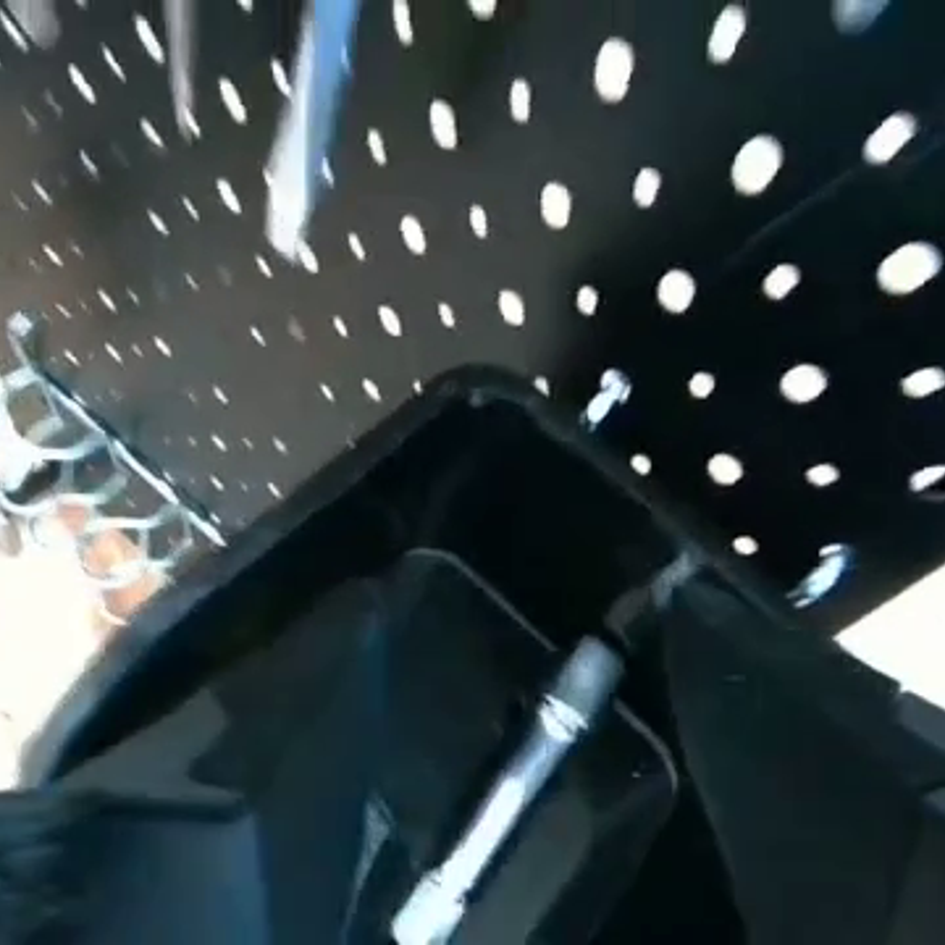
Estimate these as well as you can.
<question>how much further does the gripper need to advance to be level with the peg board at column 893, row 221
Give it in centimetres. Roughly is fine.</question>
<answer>2 centimetres along the approach axis.</answer>
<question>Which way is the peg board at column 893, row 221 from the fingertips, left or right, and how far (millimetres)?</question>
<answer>It's 48 millimetres right.</answer>
